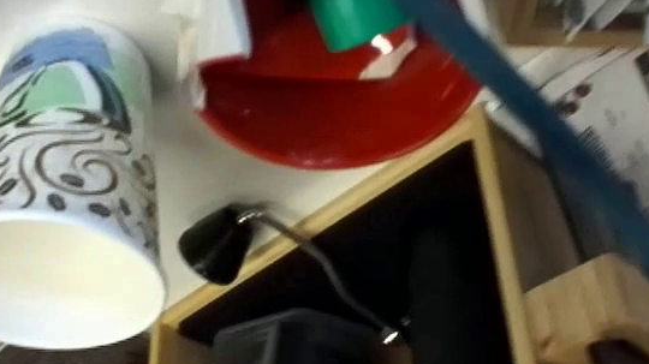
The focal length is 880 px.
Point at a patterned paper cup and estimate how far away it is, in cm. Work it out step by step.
Position in the image: (37, 260)
Edges: (24, 45), (46, 347)
Apparent size = √((46 - 24)² + (347 - 45)²) = 303 px
Physical size ≈ 12.2 cm
Distance = focal length · physical size / apparent size = 880 · 12.2 / 303 = 35.4 cm
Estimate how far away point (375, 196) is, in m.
0.46
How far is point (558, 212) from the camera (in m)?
0.41
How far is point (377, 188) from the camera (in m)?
0.45
